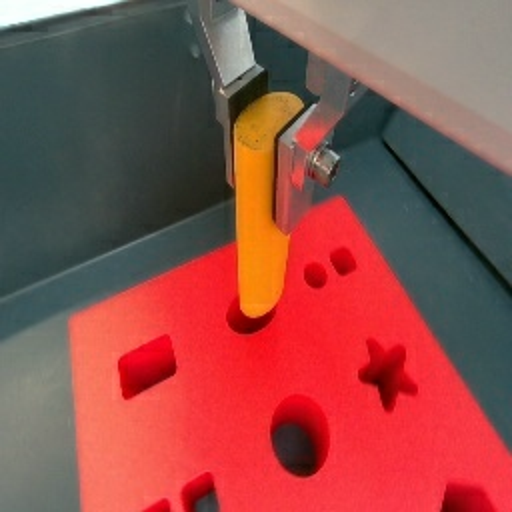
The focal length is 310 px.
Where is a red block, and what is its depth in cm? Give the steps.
Position in the image: (185, 399)
Edges: (73, 356), (445, 356)
Size in pixels = 445 - 73 = 372 px
True size ≈ 24.5 cm
Distance = focal length * true size / size in pixels = 310 * 24.5 / 372 = 20.4 cm
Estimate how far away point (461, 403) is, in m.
0.192
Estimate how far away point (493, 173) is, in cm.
29.8
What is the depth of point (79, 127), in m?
0.249
